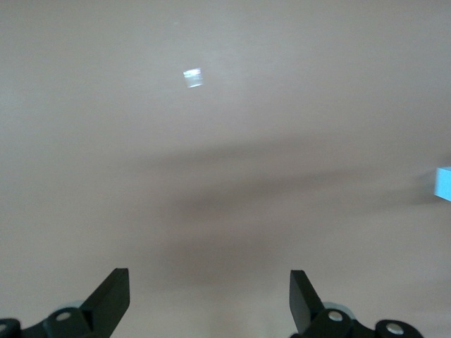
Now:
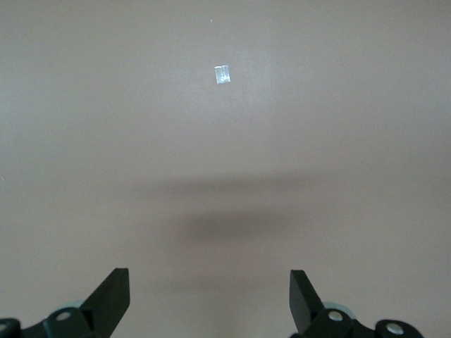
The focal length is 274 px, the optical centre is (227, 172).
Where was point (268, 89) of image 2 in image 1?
[241, 88]
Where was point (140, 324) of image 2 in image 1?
[141, 320]
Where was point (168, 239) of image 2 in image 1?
[158, 240]
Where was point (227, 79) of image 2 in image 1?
[198, 83]
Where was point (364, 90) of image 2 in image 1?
[335, 81]
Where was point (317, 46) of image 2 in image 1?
[285, 41]
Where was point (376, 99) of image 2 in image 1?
[347, 89]
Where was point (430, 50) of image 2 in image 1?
[396, 37]
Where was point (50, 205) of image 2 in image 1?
[38, 220]
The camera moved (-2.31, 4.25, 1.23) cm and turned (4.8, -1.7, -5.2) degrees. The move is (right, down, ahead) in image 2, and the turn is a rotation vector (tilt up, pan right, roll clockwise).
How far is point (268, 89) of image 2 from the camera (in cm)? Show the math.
In image 1: (241, 88)
Lens distortion: small
Without the rotation = (241, 88) rotated by (-4.8, 1.7, 5.2) degrees = (255, 114)
Parallax in y = 114 - 89 = 25 px
Pixels from centre = 114 - 172 = -58 px
Depth = (focal length * move down - pixels from centre * move ahead) / parallax = (274 * 4.25 - (-58) * 1.23) / 25 = (1164.5 - (-71.34)) / 25 = 1235.84 / 25 = 49.4 cm
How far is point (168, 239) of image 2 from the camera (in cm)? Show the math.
In image 1: (158, 240)
Lens distortion: small
Without the rotation = (158, 240) rotated by (-4.8, 1.7, 5.2) degrees = (158, 258)
Parallax in y = 258 - 239 = 19 px
Pixels from centre = 258 - 172 = 86 px
Depth = (focal length * move down - pixels from centre * move ahead) / parallax = (274 * 4.25 - 86 * 1.23) / 19 = (1164.5 - 105.78) / 19 = 1058.72 / 19 = 55.7 cm
